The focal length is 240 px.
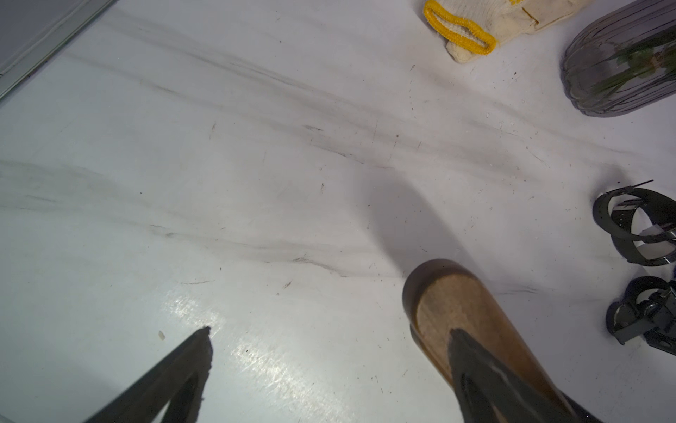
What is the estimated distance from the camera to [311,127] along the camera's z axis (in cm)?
20.8

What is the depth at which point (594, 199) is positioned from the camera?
28.8 centimetres

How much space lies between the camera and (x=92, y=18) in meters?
0.17

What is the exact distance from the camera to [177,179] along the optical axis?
18.2 centimetres

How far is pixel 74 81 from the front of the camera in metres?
0.17

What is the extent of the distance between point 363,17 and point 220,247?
0.23m

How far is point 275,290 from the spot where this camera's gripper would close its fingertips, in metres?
0.11

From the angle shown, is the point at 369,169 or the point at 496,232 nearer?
the point at 369,169

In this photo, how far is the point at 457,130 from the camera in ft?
0.80

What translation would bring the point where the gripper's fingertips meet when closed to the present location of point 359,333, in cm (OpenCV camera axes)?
(2.4, 5.4, 11.6)

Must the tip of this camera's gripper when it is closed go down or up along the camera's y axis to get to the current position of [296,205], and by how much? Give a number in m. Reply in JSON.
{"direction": "up", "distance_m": 0.053}

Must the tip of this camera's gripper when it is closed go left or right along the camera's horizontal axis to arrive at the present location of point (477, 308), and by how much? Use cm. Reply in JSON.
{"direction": "right", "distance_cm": 8.9}

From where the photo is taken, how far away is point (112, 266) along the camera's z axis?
170 mm

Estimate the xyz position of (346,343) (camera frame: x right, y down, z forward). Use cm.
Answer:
(1.3, 11.1, 20.9)

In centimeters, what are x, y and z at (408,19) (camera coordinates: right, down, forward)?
(7.6, -17.5, 23.5)

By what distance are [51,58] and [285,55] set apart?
0.538ft

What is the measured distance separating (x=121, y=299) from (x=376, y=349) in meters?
0.20

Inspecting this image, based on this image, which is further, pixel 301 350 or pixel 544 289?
pixel 544 289

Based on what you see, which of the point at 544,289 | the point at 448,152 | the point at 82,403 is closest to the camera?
the point at 82,403

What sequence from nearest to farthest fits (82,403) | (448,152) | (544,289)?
(82,403), (448,152), (544,289)

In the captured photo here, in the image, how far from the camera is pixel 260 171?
7.72 inches

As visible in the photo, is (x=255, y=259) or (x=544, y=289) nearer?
(x=255, y=259)

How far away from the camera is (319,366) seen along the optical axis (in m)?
0.20

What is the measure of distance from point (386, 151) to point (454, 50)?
12.2 cm

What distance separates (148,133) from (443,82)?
0.27 meters

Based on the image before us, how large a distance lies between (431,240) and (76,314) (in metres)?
0.28

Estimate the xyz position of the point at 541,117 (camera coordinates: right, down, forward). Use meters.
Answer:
(0.239, -0.098, 0.272)
